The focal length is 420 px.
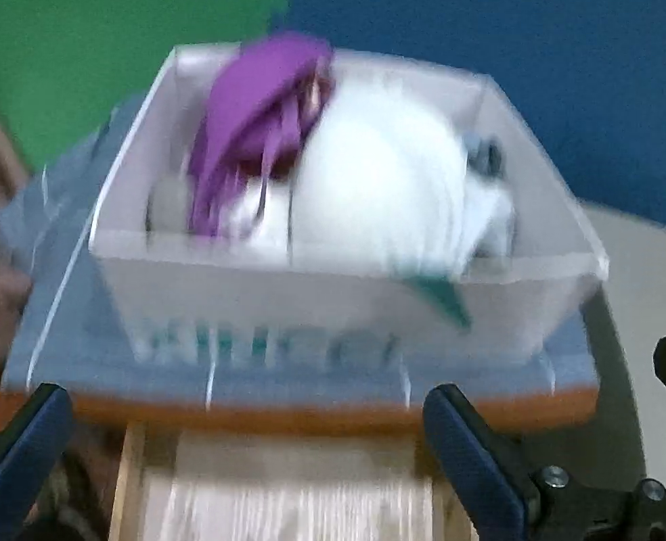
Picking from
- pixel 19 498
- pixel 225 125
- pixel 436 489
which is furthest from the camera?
pixel 436 489

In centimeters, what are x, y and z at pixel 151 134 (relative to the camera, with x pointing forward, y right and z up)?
(24.1, -11.5, 8.9)

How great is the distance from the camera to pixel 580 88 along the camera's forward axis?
51.8 centimetres

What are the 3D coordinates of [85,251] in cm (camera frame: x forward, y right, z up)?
(28.5, -19.2, 1.5)

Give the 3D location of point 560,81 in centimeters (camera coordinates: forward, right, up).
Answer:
(51.5, 35.7, 27.3)

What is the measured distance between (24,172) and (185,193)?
19.98 inches

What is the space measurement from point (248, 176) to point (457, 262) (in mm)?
140

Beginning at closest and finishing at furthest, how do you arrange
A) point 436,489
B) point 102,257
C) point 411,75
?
point 102,257 < point 411,75 < point 436,489

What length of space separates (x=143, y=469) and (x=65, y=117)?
20.85 inches

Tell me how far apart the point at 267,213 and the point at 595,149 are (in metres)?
0.637

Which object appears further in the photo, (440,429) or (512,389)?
(512,389)

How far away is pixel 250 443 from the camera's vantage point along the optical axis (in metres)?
0.428

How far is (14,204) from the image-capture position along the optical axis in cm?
47.8

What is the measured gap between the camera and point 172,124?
0.972 feet

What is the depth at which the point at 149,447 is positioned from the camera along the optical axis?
15.61 inches

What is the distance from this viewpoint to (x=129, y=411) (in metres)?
0.229

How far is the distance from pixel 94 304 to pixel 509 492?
275 millimetres

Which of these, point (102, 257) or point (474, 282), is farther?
point (474, 282)

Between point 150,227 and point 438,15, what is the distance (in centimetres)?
44.9

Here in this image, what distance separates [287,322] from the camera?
0.784 feet

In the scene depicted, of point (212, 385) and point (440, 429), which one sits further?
point (212, 385)

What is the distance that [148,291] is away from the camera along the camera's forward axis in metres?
0.206

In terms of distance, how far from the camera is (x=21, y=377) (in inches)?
8.22
